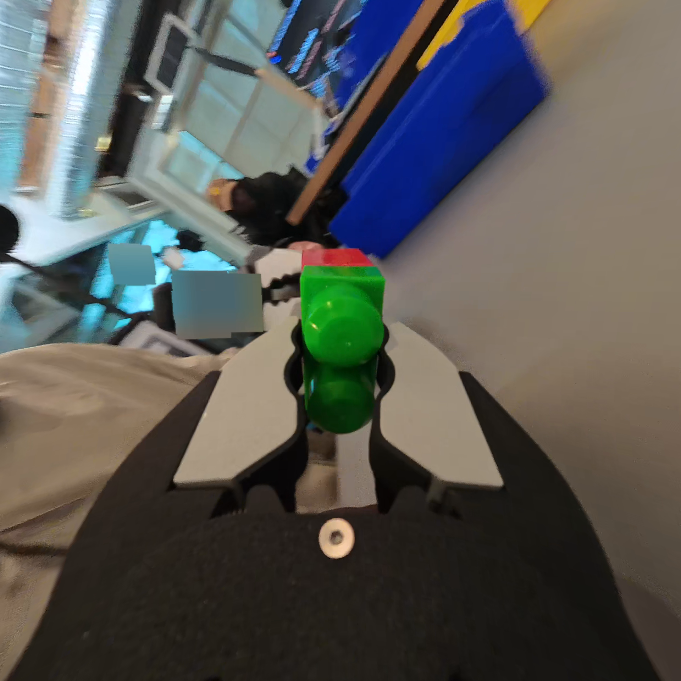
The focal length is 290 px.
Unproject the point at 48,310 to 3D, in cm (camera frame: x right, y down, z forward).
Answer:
(-344.2, -35.7, 336.7)

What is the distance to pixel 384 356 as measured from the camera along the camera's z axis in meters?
0.100

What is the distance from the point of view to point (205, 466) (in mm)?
64

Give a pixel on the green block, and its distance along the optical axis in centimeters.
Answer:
(342, 291), 9.4 centimeters

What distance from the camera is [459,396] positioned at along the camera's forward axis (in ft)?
0.275

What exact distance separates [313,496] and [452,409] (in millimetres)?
300

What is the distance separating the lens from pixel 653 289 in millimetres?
142

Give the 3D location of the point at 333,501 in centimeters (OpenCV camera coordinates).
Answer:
(-0.7, 18.1, 32.1)

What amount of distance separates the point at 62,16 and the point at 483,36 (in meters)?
4.038

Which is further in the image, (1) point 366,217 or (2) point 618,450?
(1) point 366,217

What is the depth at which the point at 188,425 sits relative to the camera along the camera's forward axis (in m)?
0.074

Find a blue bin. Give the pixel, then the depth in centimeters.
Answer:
(442, 147), 34.9 centimeters

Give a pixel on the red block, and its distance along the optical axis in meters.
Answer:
[333,257], 0.127 meters

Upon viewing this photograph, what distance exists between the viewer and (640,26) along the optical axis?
0.806ft

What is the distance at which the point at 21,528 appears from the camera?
0.215 meters

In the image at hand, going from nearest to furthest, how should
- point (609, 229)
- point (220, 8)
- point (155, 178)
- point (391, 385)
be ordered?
point (391, 385)
point (609, 229)
point (220, 8)
point (155, 178)

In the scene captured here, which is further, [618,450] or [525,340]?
[525,340]

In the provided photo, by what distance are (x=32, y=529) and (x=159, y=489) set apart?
0.276 m

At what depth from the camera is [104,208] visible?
3620mm

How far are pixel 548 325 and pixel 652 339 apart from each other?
4.8 centimetres
